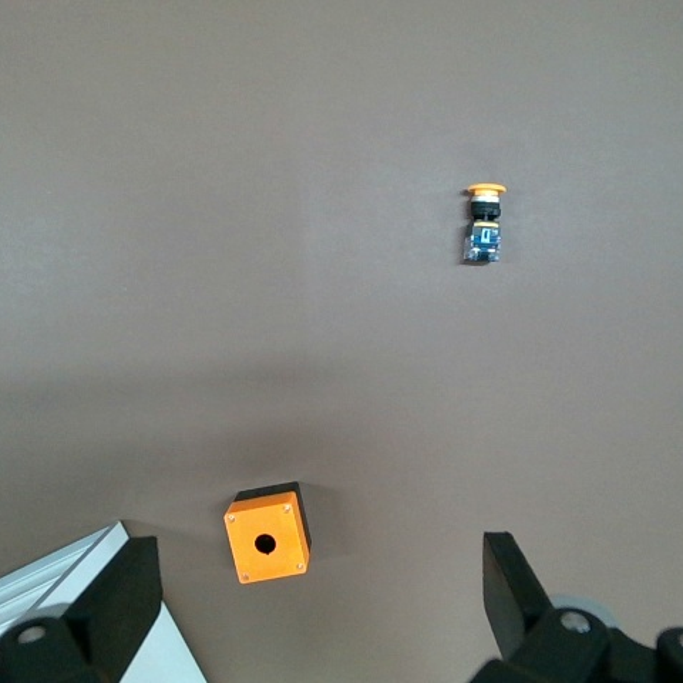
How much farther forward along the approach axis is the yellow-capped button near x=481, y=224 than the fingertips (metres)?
0.403 m.

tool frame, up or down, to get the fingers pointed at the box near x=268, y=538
Down.

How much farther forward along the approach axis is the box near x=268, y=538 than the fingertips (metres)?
0.391 m.

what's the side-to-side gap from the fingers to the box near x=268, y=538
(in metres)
Left 0.079 m.

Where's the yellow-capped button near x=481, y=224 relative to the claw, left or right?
Right.

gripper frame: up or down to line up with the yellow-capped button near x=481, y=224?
Up.

